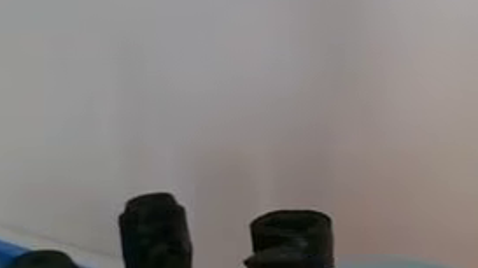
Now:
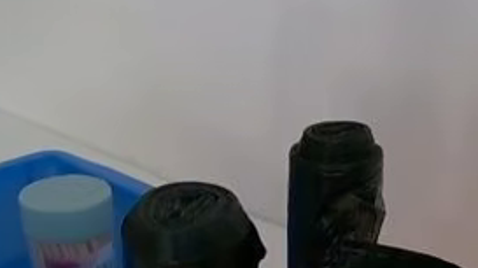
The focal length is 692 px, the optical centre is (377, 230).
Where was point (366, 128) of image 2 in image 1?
[170, 196]
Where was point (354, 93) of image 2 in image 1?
[189, 159]
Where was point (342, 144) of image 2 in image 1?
[152, 210]
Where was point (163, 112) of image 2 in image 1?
[40, 186]
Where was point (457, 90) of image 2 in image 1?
[263, 151]
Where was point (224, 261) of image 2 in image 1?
out of view
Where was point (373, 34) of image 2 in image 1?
[196, 113]
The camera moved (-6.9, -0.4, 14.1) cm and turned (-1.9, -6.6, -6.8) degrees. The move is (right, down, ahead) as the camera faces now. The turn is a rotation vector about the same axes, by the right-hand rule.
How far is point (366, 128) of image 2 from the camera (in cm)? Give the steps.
Match in image 1: (170, 196)
Lens distortion: small
With the camera's turn undone = (170, 196) rotated by (1.9, 6.6, 6.8) degrees = (260, 155)
Shift in x = 260 − 366 = -106 px
Pixels from centre = 260 − 377 = -117 px
Depth = (focal length × move right − pixels from centre × move ahead) / shift = (692 × (-6.9) − (-117) × 14.1) / (-106) = (-4774.8 − (-1649.7)) / (-106) = -3125.1 / (-106) = 29.5 cm
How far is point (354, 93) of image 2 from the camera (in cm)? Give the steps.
Match in image 1: (189, 159)
Lens distortion: small
With the camera's turn undone = (189, 159) rotated by (1.9, 6.6, 6.8) degrees = (282, 121)
Shift in x = 282 − 354 = -72 px
Pixels from centre = 282 − 377 = -95 px
Depth = (focal length × move right − pixels from centre × move ahead) / shift = (692 × (-6.9) − (-95) × 14.1) / (-72) = (-4774.8 − (-1339.5)) / (-72) = -3435.3 / (-72) = 47.7 cm
